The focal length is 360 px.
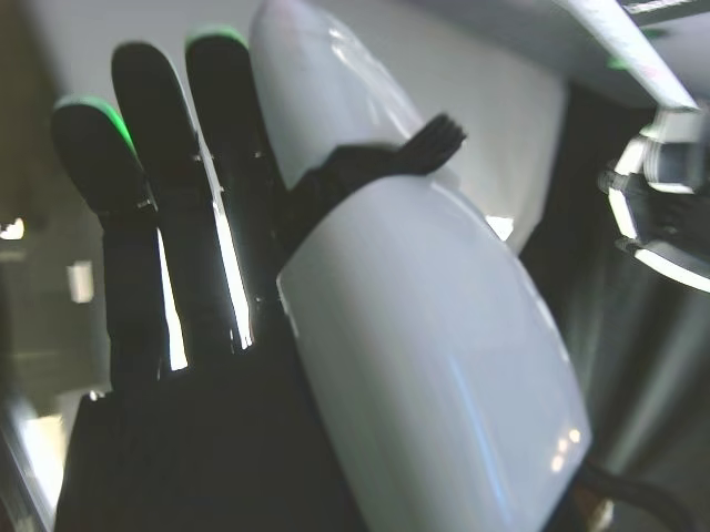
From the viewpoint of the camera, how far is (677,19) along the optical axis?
230mm
